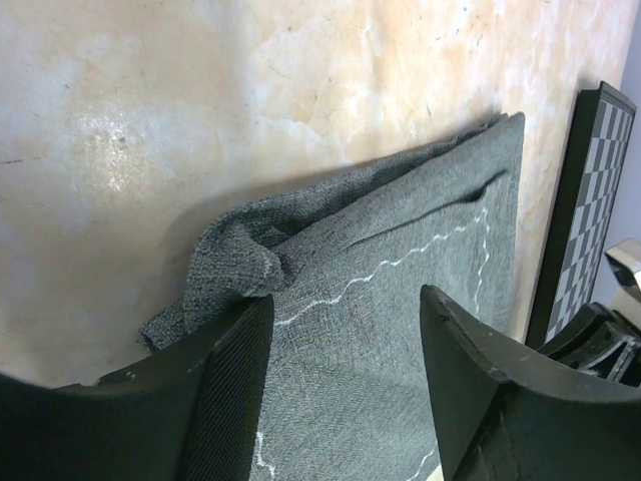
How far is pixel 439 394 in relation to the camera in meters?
0.114

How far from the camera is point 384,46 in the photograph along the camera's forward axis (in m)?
0.174

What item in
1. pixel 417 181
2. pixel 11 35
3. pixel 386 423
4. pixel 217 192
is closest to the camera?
pixel 11 35

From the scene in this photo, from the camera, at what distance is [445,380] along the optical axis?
0.350 ft

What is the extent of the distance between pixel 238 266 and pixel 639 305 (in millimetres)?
326

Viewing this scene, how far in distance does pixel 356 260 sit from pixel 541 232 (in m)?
0.324

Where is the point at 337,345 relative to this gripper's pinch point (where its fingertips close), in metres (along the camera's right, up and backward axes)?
(-0.001, -0.026, -0.040)

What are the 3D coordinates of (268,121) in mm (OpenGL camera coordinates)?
(-16, 38, -140)

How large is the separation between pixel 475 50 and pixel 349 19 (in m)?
0.109

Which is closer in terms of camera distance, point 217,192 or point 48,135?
point 48,135

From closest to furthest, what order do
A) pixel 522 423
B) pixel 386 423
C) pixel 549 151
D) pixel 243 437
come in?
1. pixel 522 423
2. pixel 243 437
3. pixel 386 423
4. pixel 549 151

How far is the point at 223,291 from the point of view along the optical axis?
0.405 ft

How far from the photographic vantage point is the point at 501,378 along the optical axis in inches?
2.84

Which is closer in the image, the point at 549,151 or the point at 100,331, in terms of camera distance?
the point at 100,331

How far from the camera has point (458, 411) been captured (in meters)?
0.095

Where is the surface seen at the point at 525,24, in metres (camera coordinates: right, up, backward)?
(0.135, 0.142, -0.276)

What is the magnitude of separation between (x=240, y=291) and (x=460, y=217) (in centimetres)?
15.7

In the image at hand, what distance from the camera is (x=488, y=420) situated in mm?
75

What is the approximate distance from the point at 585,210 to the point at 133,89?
1.607ft

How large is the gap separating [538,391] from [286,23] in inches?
4.94

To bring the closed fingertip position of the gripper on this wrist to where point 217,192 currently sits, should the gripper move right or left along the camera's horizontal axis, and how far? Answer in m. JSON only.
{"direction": "left", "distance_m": 0.040}

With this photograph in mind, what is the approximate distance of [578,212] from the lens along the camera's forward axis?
43.9 centimetres

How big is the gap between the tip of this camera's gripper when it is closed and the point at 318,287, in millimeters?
20

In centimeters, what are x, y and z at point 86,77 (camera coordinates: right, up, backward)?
(-5.2, 3.7, -10.0)

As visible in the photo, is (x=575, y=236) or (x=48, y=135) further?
(x=575, y=236)

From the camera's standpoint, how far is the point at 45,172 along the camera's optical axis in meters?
0.098

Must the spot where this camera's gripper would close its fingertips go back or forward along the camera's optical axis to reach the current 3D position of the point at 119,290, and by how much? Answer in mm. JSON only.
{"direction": "back", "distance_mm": 32}
